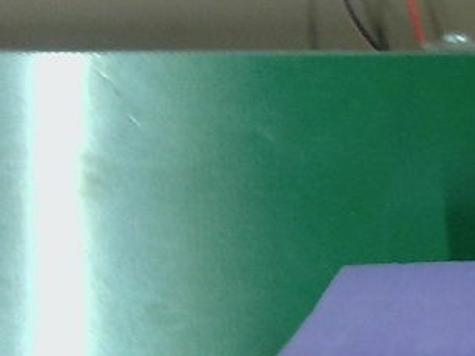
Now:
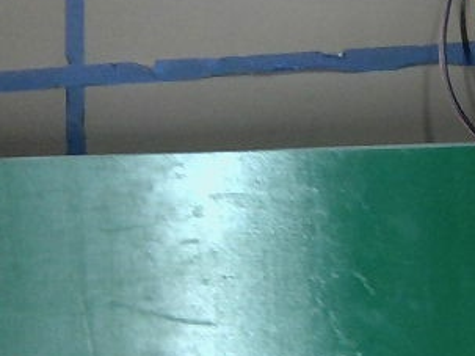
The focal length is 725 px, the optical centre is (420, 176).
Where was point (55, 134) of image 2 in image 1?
out of view
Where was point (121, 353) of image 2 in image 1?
out of view
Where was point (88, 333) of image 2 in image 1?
out of view
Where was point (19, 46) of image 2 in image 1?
out of view
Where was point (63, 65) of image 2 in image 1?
out of view
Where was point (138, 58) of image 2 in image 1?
out of view
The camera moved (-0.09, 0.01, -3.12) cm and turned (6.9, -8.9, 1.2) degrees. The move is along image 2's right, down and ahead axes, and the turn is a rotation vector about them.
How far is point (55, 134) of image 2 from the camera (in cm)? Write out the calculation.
Same point in image 1: out of view, so can't triangulate
Depth ~ 34.2 cm
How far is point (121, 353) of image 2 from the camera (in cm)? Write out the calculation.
Same point in image 1: out of view, so can't triangulate
Depth ~ 25.8 cm
